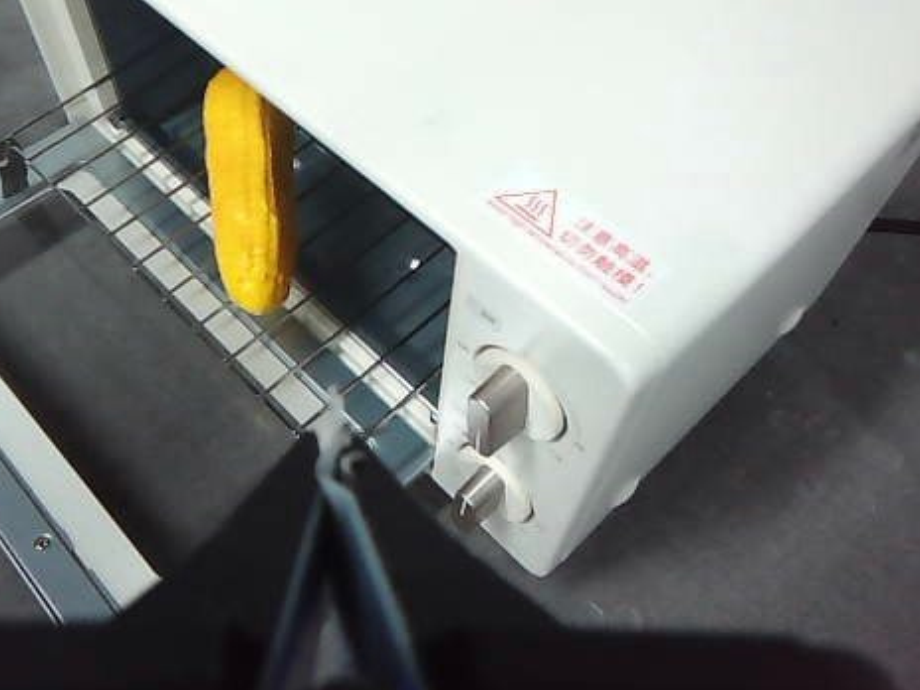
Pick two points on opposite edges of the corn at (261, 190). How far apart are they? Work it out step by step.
Actual size ≈ 3.6 cm
Edges: (210, 192), (291, 190)
Size in pixels = sqrt((291 - 210)^2 + (192 - 190)^2) = 81 px
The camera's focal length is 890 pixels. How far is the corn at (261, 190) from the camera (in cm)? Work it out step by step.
Distance from the camera = focal length * actual size / size in pixels = 890 * 3.6 / 81 = 39.6 cm
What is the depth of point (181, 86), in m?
0.527
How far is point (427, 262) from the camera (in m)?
0.474
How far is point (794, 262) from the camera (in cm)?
28.4
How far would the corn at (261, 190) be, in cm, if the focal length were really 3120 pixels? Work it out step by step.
Distance from the camera = focal length * actual size / size in pixels = 3120 * 3.6 / 81 = 138.7 cm
